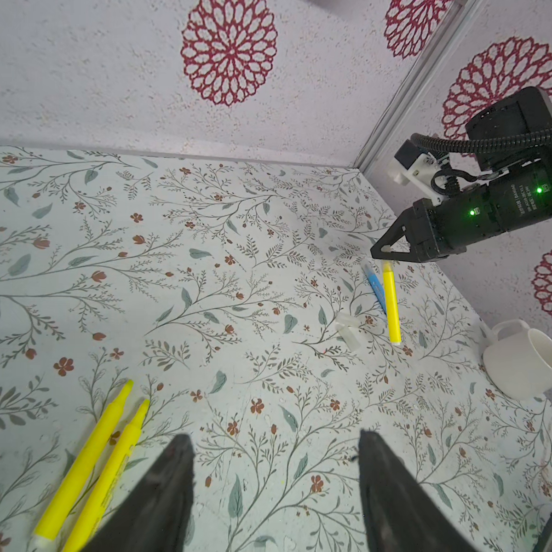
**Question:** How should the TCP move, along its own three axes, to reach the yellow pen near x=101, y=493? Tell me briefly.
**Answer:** 140 mm left, 161 mm down and 78 mm forward, gripper frame.

